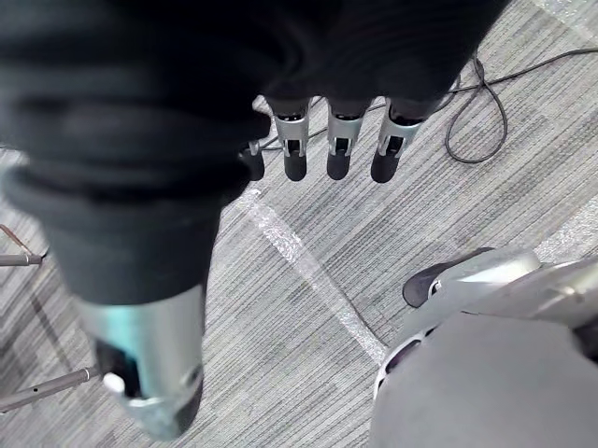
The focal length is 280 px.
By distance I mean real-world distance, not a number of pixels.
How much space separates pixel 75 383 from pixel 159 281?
3.373ft

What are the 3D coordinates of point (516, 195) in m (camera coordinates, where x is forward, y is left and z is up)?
(0.514, -0.414, 0.072)

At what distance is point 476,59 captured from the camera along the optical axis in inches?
21.36

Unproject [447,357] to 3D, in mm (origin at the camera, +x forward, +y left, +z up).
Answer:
(146, -81, -64)

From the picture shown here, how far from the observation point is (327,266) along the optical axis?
608 millimetres

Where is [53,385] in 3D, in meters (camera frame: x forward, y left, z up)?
(0.749, 0.633, -0.405)

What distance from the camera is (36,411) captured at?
0.896 meters

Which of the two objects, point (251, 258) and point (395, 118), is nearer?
point (395, 118)

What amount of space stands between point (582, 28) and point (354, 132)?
2.240 ft

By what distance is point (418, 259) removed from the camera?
55.5 cm

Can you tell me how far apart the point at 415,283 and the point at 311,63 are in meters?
0.517

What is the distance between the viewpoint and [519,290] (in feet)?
0.530

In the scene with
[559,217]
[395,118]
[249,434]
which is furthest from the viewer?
[249,434]

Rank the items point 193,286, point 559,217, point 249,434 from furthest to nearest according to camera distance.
point 249,434, point 559,217, point 193,286

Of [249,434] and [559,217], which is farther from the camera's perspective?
[249,434]

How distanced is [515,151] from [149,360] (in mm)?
663

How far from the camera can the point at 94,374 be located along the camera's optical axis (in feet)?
2.698

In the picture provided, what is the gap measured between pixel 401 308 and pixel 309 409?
0.292 meters

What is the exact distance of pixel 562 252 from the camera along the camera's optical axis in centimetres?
48.9

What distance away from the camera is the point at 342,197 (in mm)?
606

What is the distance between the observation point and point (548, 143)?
503 millimetres

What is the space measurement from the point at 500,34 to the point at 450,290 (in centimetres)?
57.5

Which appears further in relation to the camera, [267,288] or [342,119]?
[267,288]
